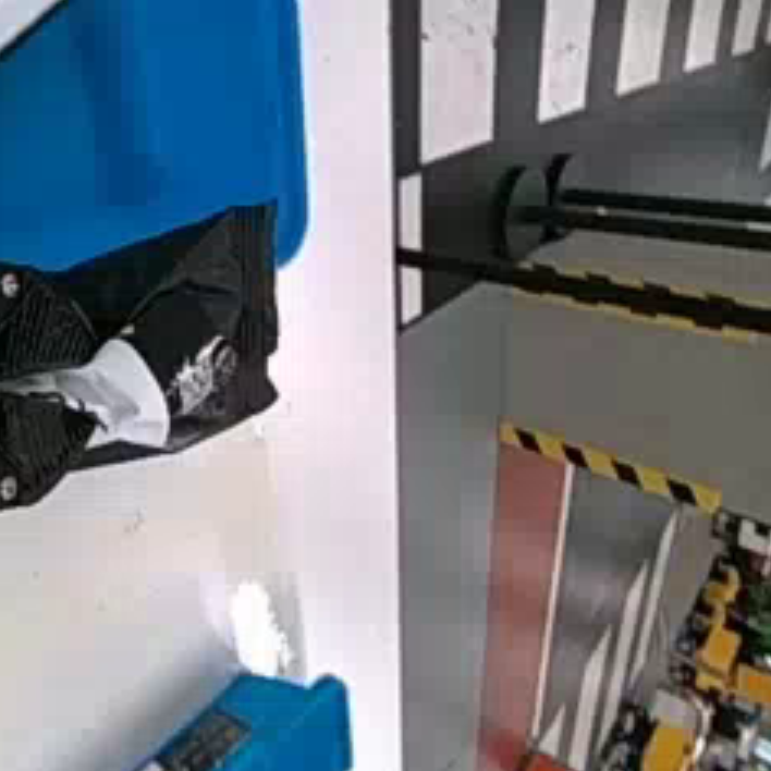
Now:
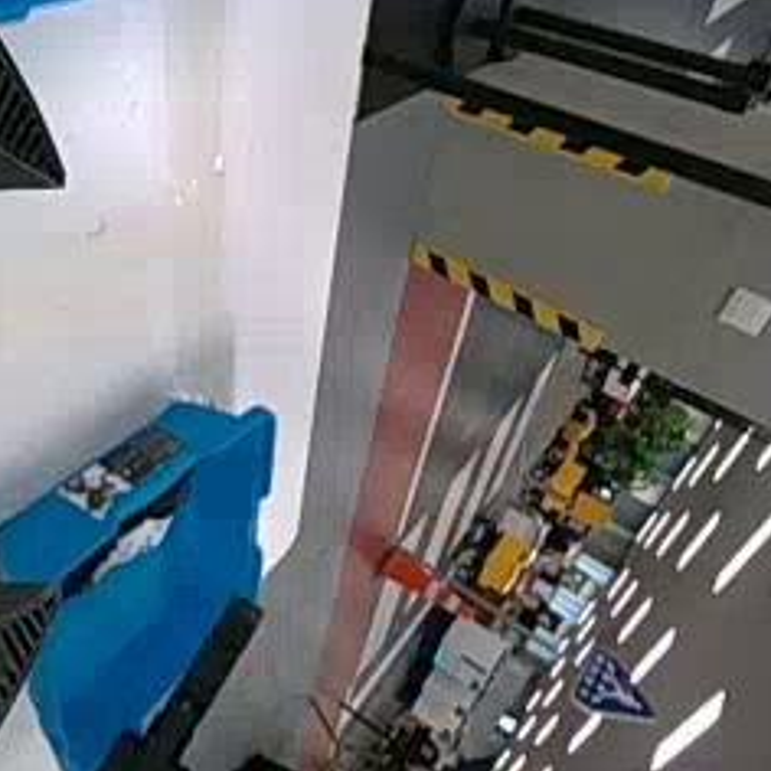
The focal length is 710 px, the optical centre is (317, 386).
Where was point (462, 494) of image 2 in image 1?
[600, 681]
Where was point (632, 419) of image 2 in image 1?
out of view
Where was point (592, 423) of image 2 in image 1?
[736, 581]
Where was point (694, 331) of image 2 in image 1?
out of view
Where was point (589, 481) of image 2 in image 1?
[748, 650]
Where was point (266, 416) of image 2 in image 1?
[336, 685]
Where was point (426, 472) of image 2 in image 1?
[553, 658]
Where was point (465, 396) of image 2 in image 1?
[583, 569]
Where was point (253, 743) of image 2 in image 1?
out of view
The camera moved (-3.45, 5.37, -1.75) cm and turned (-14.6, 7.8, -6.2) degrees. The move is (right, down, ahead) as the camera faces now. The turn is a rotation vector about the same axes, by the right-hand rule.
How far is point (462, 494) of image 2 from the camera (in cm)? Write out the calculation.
Match in image 1: (600, 681)
Lens distortion: small
Without the rotation = (600, 681) rotated by (14.6, -7.8, 6.2) degrees = (457, 498)
Disparity in x = 457 - 462 = -5 px, too small to triangulate
Depth by eye ≈ 634.0 cm
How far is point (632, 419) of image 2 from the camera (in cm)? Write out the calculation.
Match in image 1: out of view, so can't triangulate
Depth by eye ≈ 1012.4 cm
